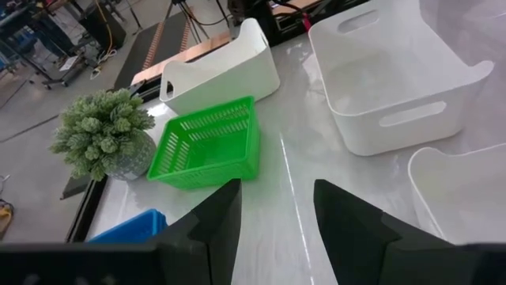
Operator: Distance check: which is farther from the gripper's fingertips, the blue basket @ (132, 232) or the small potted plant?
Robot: the small potted plant
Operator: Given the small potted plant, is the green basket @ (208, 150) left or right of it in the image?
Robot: right
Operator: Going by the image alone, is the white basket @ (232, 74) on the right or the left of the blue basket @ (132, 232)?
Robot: right
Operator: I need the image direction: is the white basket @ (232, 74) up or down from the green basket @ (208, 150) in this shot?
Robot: up
